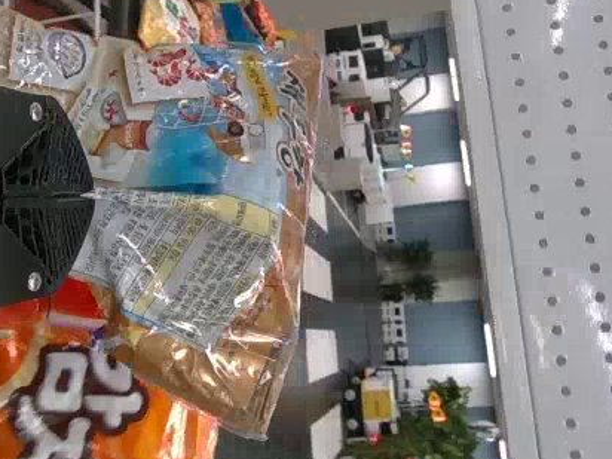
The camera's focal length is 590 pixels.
Can you measure the point at x=134, y=424 to the point at x=483, y=0? (in centimetres)

Best guess: 32 centimetres.

depth of the point at x=588, y=268
(in centimetres)

It's about 33 centimetres away.

How far would I have to move to get from the point at x=594, y=181 to the point at x=588, y=268 in a straight line? (in centimetres)

Estimated: 5 centimetres.

